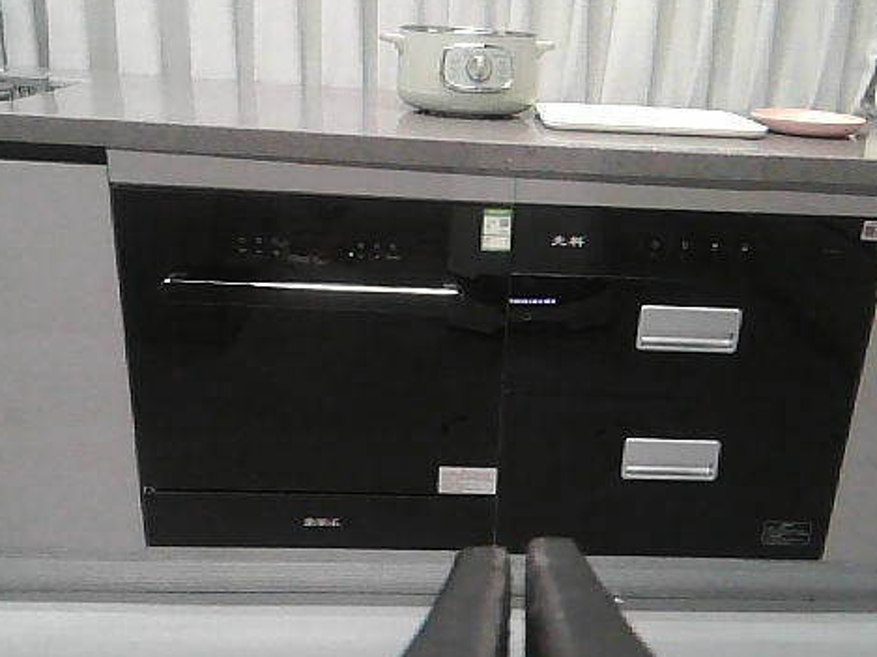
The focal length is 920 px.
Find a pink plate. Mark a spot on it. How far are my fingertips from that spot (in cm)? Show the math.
Where the fingertips would meet: pixel (513, 601), depth ≈ 12.0 cm
Pink plate: pixel (806, 122), depth ≈ 157.8 cm
Forward = object depth − fingertip depth = 157.8 − 12.0 = 145.8 cm
Right of the fingertips ≈ 50.1 cm
Down from the fingertips ≈ -45.2 cm
Total distance = √(forward² + right² + down²) = √(145.8² + 50.1² + (-45.2)²) = 160.7 cm
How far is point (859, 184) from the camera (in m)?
1.404
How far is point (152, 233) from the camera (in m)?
1.378
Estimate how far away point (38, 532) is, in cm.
156.9
